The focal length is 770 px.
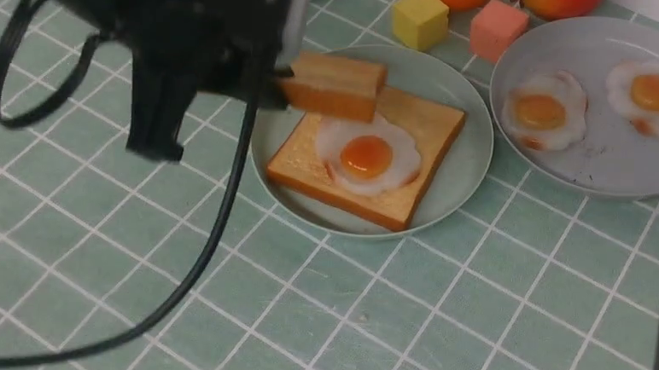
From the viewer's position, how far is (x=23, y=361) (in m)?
0.528

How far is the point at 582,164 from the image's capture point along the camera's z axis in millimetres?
579

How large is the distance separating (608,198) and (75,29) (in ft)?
1.561

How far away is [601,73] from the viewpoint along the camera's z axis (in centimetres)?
62.6

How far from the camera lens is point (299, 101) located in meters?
0.477

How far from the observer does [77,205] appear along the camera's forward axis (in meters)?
0.598

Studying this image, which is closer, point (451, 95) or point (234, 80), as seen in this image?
point (234, 80)

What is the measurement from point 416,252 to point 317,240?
72 millimetres

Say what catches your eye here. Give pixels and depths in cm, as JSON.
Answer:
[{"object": "mint-green plate", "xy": [469, 159], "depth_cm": 58.6}, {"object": "fried egg", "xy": [367, 156], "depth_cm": 57.1}]

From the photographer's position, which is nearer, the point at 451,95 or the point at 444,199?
the point at 444,199

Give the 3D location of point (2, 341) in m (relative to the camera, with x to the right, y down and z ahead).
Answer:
(-0.213, 0.103, 0.539)

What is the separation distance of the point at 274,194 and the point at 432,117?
13.6cm

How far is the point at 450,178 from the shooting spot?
58.1 centimetres

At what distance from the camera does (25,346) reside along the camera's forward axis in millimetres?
536

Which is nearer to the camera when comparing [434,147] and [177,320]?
[177,320]

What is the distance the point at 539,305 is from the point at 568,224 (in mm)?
71

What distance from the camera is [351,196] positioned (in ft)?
1.834

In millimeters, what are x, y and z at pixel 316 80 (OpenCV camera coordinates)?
(-8, -63, 468)
